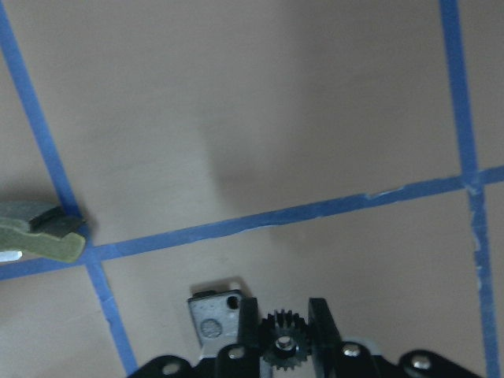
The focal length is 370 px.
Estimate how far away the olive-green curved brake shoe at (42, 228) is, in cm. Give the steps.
Real span: about 3.2 cm
Edges: (42, 201), (42, 256)
Apparent span = 256 - 201 = 55 px
Depth = focal length * real span / apparent span = 370 * 3.2 / 55 = 21.5 cm
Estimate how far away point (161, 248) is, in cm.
22.7
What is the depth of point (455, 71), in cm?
20.2
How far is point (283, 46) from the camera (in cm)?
20.0
